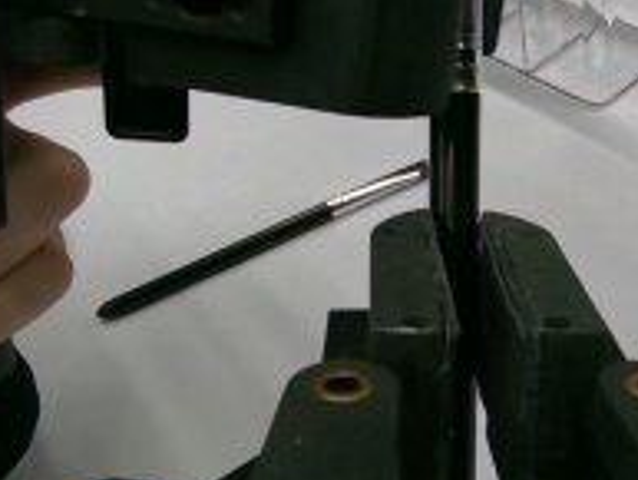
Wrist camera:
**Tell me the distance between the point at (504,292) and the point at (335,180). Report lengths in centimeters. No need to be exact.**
24

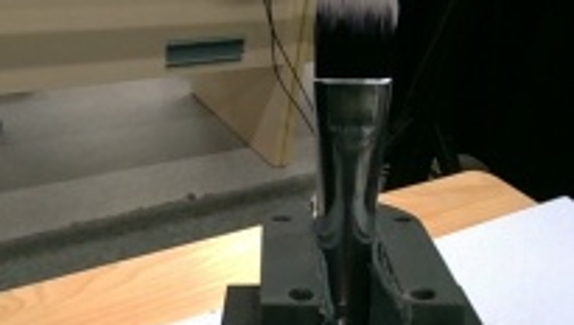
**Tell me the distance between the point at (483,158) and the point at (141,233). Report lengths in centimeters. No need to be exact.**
92

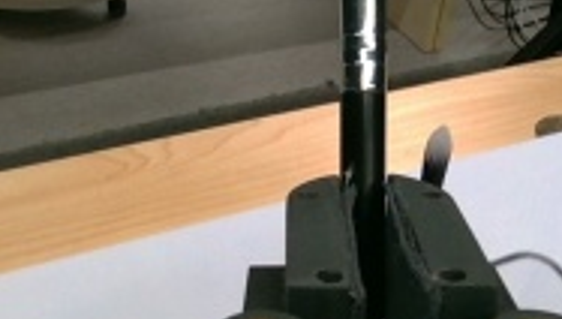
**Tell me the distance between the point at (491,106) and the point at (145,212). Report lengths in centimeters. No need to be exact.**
23

